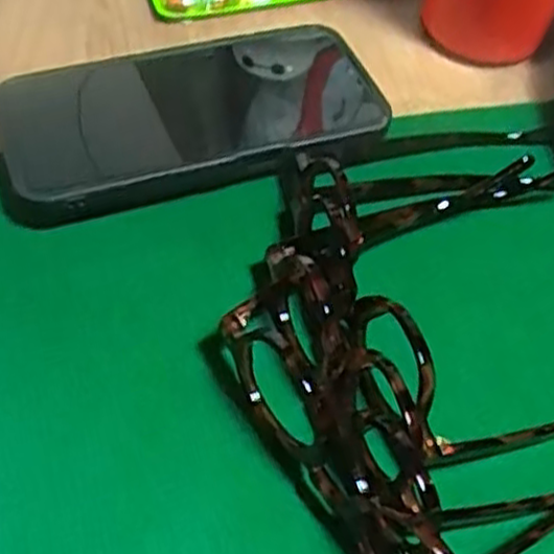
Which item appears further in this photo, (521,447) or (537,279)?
(537,279)

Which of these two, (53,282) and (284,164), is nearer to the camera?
(53,282)

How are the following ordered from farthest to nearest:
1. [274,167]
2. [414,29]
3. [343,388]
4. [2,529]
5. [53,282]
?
[414,29], [274,167], [53,282], [343,388], [2,529]

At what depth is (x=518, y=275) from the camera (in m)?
0.33

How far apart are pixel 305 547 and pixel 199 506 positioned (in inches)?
1.49

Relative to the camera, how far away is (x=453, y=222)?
33.8 cm

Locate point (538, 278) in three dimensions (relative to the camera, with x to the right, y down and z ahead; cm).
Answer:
(10.8, 0.1, 33.2)

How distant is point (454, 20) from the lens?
15.64 inches

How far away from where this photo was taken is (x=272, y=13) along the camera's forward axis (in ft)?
1.39

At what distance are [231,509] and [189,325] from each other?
71 mm

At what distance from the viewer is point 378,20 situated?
0.43m

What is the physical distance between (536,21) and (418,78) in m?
0.06

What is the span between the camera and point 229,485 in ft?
0.91

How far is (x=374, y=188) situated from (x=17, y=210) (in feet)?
0.49

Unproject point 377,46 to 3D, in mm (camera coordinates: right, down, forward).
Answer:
(52, -120, 412)

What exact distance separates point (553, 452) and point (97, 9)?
0.29m

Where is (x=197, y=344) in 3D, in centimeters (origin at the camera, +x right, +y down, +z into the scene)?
(-3.0, 2.6, 30.2)

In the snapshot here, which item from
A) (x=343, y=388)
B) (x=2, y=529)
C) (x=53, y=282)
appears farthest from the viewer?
(x=53, y=282)

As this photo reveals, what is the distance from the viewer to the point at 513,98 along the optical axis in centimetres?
40.2

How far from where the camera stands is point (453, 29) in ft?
1.31

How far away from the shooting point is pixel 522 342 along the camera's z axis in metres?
0.32

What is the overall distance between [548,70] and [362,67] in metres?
0.10

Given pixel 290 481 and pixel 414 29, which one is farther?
pixel 414 29
